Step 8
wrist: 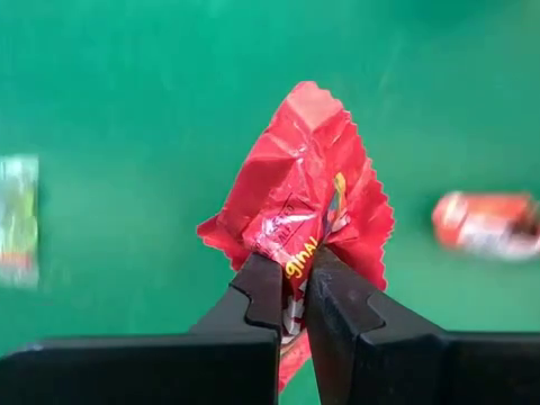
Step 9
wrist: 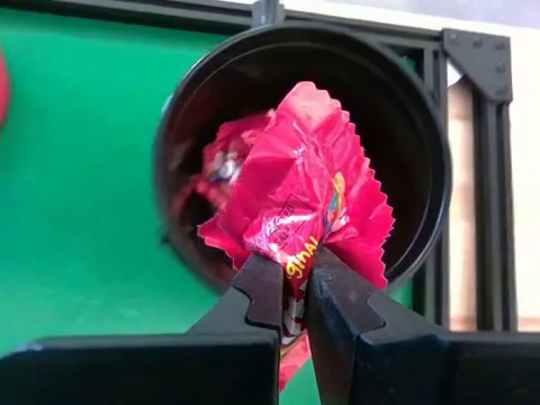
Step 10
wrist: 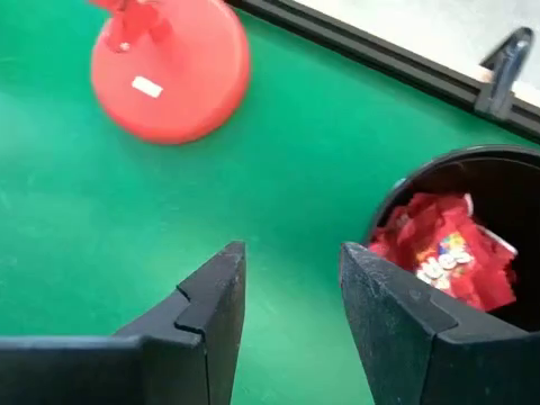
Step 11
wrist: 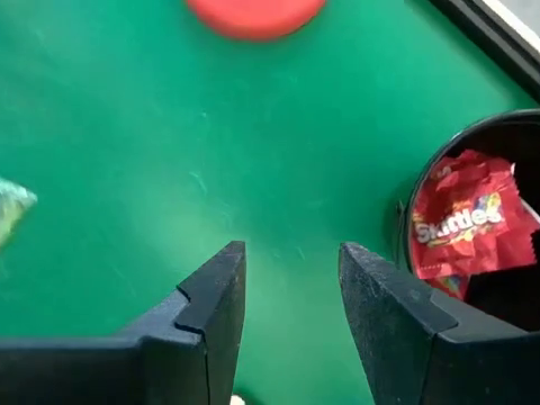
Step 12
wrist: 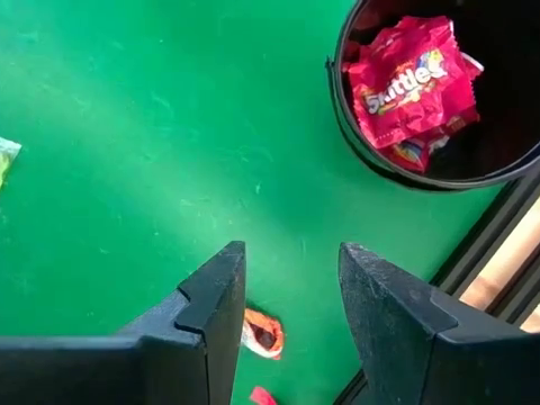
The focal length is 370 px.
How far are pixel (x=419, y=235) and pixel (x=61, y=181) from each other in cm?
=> about 34.4 cm
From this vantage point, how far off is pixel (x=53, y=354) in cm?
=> about 3.4 cm
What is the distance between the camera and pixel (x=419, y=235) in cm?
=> about 32.8 cm
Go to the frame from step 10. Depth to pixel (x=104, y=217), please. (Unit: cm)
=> about 34.2 cm
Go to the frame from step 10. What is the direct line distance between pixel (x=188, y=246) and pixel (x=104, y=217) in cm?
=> about 8.8 cm
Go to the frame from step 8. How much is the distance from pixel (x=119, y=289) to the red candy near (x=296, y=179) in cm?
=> about 18.8 cm
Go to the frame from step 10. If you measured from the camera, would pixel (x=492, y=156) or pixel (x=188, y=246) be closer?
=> pixel (x=492, y=156)
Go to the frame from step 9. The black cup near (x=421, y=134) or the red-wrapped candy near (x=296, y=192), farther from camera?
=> the black cup
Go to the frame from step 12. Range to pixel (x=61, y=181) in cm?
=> about 35.6 cm
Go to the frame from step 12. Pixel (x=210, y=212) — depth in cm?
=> about 34.4 cm
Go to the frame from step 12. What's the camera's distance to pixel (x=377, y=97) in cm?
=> about 27.0 cm
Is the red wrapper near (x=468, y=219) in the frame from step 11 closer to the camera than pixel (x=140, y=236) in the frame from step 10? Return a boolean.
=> true
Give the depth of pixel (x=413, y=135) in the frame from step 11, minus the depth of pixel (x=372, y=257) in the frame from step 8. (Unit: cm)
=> 21.7 cm
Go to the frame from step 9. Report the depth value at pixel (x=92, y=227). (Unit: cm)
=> about 27.2 cm
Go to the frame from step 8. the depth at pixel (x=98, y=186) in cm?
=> about 23.6 cm
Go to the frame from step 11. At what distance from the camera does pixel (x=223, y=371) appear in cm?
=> about 7.5 cm
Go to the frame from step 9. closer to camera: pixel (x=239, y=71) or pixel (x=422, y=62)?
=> pixel (x=239, y=71)
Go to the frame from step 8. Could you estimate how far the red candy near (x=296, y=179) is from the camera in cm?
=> about 9.6 cm
